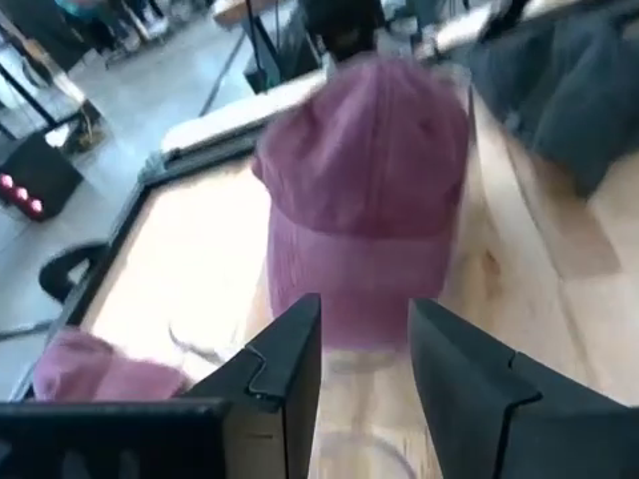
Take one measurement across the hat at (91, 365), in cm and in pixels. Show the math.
Real size ~ 11.0 cm
Edges: (36, 365), (161, 365)
Size in the image = 161 - 36 = 125 px
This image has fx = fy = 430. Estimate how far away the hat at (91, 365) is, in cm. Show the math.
Depth = focal length * real size / size in the image = 430 * 11.0 / 125 = 37.8 cm
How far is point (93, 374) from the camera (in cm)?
37.4
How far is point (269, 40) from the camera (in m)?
1.599
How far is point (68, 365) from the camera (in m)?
0.374
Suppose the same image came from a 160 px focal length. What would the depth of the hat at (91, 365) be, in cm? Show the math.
Depth = focal length * real size / size in the image = 160 * 11.0 / 125 = 14.1 cm
